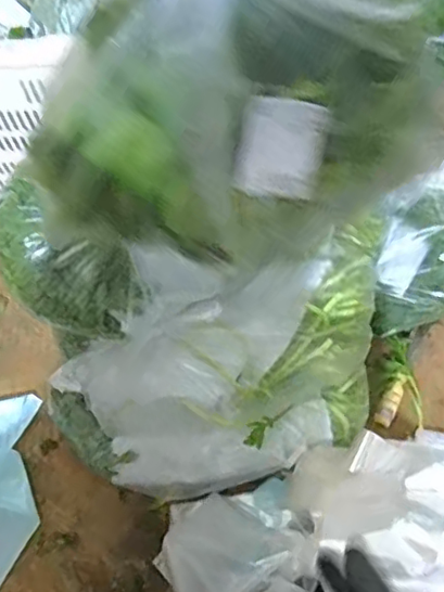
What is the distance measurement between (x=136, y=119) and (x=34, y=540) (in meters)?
0.577

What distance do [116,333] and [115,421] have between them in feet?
0.449

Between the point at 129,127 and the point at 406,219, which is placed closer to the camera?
the point at 129,127

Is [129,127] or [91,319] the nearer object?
[129,127]

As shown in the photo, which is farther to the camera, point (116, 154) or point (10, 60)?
point (10, 60)

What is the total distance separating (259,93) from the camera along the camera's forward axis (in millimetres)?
427

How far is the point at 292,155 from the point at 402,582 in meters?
0.482

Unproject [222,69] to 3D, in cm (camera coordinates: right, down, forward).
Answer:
(0.0, -14.5, 41.3)

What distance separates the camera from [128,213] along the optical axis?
0.509 metres

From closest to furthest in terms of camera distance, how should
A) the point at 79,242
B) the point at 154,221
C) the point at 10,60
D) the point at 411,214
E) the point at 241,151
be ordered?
1. the point at 241,151
2. the point at 154,221
3. the point at 79,242
4. the point at 10,60
5. the point at 411,214

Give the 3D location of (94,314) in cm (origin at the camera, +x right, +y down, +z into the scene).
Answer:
(-12.9, 1.9, 65.7)

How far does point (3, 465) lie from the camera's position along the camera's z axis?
33.45 inches

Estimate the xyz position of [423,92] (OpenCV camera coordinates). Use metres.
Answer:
(0.363, -0.366, 1.161)

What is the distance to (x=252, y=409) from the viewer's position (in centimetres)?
73.8

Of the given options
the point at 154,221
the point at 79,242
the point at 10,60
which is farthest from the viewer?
the point at 10,60

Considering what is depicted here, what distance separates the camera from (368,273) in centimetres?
76.0

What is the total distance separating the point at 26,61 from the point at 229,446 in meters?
0.501

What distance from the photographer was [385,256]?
84.4 cm

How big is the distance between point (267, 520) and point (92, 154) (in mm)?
505

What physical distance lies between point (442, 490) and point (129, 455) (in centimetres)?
37.4

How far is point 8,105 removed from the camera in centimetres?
81.2

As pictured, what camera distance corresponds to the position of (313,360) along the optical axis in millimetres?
708

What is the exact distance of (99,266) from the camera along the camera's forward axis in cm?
64.6
